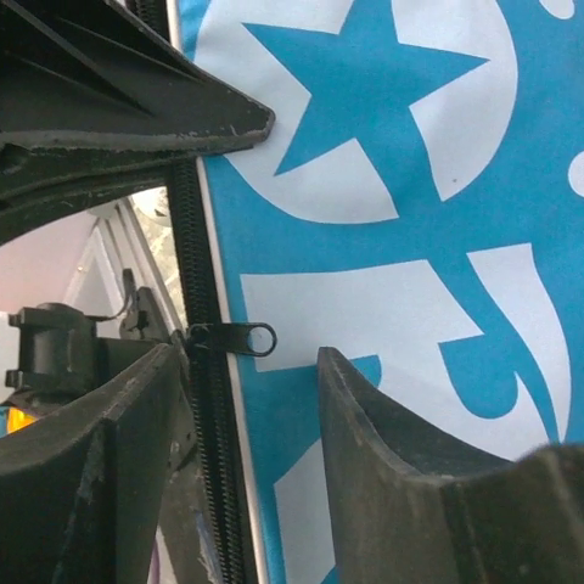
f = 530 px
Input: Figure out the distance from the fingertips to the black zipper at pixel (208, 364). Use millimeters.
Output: 14 millimetres
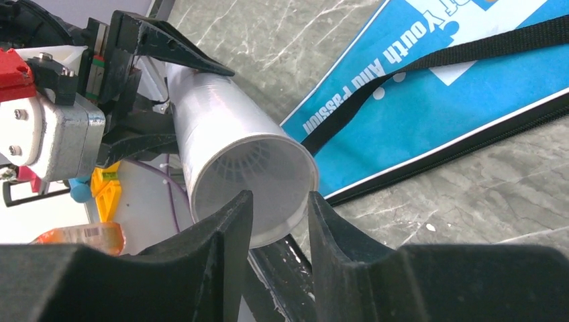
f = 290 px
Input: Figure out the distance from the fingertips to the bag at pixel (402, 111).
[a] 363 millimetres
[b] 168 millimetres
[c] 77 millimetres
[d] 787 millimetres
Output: [b]
